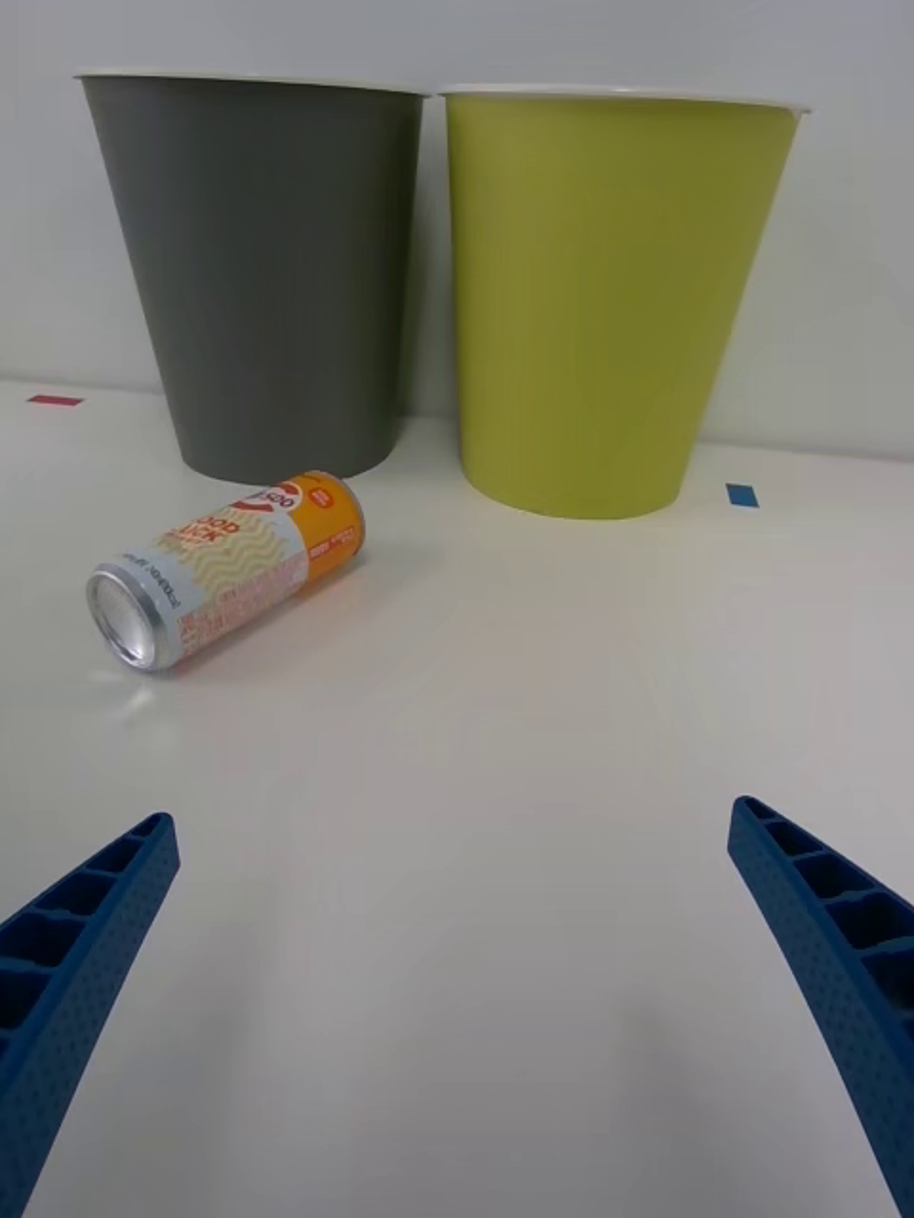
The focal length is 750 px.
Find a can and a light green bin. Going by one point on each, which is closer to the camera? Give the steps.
Can: pixel (170, 598), depth ~ 30.8 cm
Light green bin: pixel (598, 280), depth ~ 40.2 cm
Compare the depths: 30.8 < 40.2
Closer to the camera: can
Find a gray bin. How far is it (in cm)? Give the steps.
Pixel: (267, 259)
Opposite edges: (226, 478), (253, 79)
Apparent size = sqrt((253 - 226)**2 + (478 - 79)**2) = 400 px
Physical size ~ 23.4 cm
Depth = focal length * physical size / apparent size = 750 * 23.4 / 400 = 43.9 cm
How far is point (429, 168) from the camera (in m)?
0.521
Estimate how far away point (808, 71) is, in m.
0.466
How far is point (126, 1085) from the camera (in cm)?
19.1
